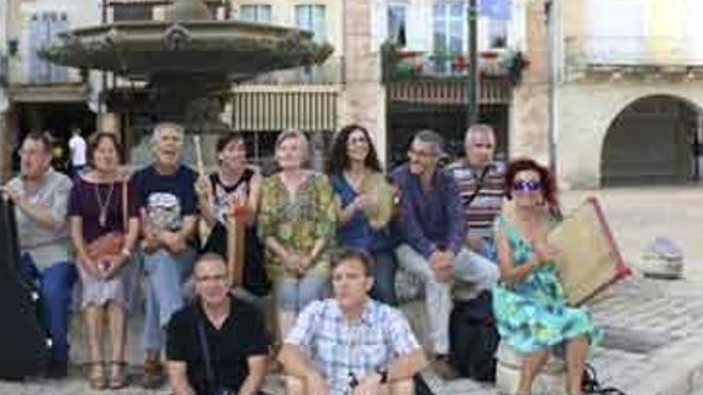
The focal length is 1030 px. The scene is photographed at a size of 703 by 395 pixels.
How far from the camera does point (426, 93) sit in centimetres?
3596

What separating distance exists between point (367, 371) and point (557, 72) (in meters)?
32.8

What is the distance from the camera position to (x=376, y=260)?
6.48 meters

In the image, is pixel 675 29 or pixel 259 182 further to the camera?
pixel 675 29

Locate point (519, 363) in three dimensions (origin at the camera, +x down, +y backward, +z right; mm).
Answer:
(927, -5859, 931)

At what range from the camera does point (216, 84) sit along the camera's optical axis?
1036 cm

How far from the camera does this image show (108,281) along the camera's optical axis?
19.7ft

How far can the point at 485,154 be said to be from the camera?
7001mm

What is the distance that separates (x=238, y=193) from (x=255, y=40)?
312cm

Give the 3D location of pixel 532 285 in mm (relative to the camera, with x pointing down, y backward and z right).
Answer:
(491, -5848, 1005)

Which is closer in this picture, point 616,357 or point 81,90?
point 616,357

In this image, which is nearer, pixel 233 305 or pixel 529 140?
pixel 233 305

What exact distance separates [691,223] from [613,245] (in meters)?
16.0

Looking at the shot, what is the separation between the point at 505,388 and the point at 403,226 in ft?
3.80

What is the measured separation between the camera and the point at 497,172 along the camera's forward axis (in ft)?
23.3

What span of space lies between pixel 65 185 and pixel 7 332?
0.98 m

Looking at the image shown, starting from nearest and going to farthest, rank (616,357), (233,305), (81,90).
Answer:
(233,305), (616,357), (81,90)

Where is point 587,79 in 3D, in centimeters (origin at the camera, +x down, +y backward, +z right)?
(-410, -3656, 819)

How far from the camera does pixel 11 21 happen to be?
34.3 meters

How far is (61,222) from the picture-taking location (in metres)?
6.30

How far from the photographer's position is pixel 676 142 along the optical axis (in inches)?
1589

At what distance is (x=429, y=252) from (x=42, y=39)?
3062 centimetres

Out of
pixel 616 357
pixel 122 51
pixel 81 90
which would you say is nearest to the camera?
pixel 616 357
